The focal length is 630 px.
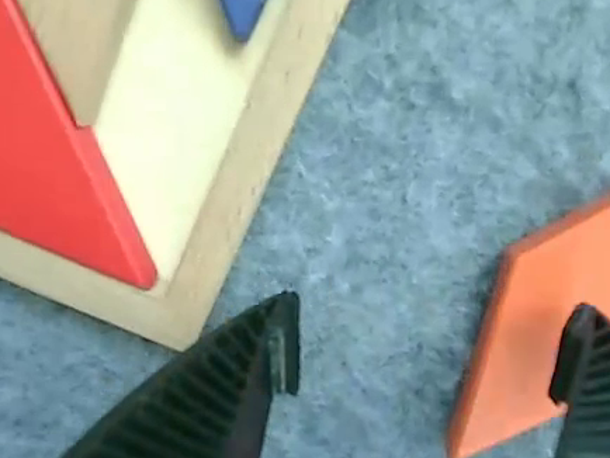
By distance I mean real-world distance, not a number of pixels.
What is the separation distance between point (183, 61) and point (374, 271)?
5.7cm

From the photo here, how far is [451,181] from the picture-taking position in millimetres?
127

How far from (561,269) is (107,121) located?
9.3 centimetres

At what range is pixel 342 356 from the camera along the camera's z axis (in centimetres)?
14.0

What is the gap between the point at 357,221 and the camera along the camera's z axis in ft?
0.43

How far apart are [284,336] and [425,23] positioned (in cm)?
6.4

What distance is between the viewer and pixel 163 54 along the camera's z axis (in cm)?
12.1

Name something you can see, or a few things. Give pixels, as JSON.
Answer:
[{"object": "orange parallelogram", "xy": [567, 304]}]

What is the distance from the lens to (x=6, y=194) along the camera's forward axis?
126 mm

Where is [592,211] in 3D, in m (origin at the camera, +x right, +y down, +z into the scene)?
(0.056, -0.003, 0.121)

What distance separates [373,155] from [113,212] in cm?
5.2

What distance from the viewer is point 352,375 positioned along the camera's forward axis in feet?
0.46

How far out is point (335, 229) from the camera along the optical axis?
0.430 ft

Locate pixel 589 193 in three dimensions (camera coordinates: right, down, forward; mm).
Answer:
(58, -7, 125)

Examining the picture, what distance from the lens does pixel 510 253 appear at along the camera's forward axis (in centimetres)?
12.5
